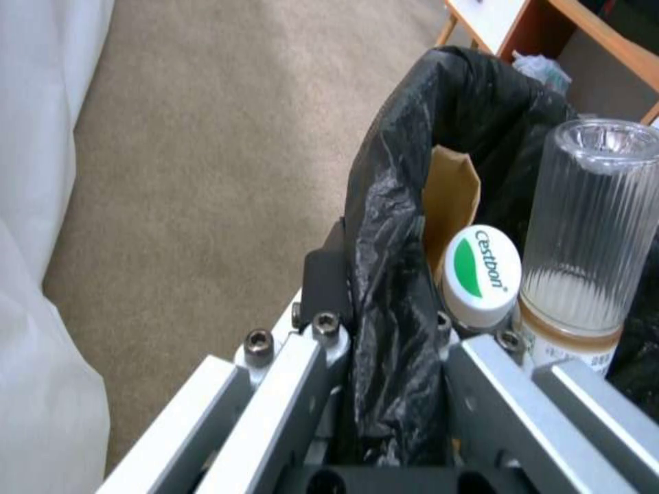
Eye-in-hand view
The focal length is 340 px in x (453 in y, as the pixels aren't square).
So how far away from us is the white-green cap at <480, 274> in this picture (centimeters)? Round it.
13 cm
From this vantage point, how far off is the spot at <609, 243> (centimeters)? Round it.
15 cm
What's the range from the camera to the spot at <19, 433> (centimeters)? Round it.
22 cm
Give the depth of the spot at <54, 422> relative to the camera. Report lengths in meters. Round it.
0.25 m
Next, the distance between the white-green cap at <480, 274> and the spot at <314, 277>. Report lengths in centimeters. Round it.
7 cm
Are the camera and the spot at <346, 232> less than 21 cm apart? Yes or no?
yes
